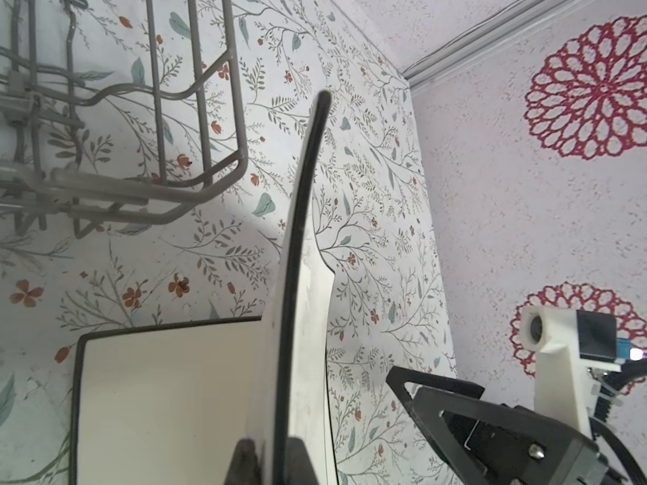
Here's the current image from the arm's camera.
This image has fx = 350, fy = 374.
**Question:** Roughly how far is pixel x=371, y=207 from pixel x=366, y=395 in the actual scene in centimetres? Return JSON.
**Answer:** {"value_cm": 23.7}

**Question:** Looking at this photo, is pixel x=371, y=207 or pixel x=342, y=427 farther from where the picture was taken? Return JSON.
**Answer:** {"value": "pixel x=371, y=207"}

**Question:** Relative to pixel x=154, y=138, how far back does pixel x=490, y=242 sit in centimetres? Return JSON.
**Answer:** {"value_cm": 45.1}

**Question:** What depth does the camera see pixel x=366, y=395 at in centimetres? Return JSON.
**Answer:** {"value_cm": 40.5}

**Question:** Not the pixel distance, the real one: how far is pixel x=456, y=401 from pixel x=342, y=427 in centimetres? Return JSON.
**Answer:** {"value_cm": 16.8}

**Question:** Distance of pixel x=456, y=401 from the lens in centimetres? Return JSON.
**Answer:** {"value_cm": 22.8}

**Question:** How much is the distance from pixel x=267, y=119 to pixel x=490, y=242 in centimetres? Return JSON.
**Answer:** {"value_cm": 50.9}

